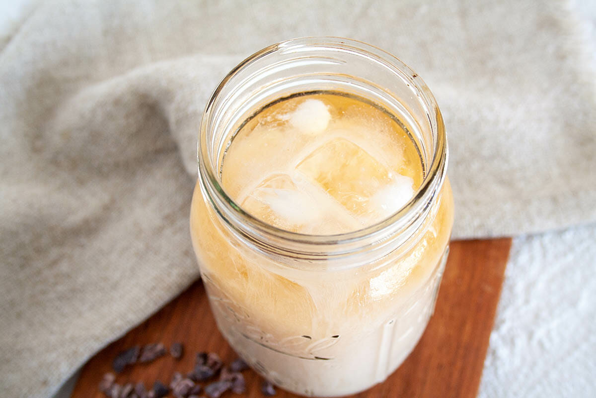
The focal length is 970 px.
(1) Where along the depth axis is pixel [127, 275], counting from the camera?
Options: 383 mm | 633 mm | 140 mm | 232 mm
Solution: 383 mm
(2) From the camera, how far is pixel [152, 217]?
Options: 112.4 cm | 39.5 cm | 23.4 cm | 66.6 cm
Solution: 39.5 cm
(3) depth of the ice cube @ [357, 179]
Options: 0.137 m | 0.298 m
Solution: 0.298 m
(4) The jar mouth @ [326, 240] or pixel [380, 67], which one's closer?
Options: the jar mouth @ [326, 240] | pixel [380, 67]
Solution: the jar mouth @ [326, 240]
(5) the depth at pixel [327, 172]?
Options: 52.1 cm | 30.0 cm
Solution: 30.0 cm
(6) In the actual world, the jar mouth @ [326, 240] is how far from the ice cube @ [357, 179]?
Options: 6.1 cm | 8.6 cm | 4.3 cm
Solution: 4.3 cm
